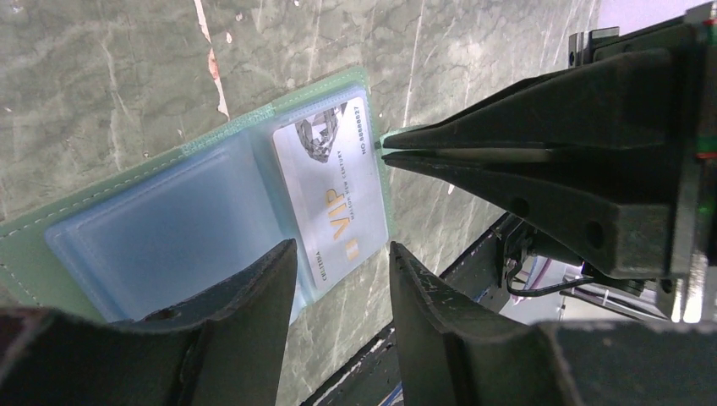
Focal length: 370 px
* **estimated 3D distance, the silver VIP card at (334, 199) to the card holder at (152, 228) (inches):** 3.2
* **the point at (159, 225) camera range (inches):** 5.0
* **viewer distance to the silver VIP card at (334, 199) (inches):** 7.1
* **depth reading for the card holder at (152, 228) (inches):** 4.9
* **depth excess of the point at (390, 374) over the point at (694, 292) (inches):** 7.4
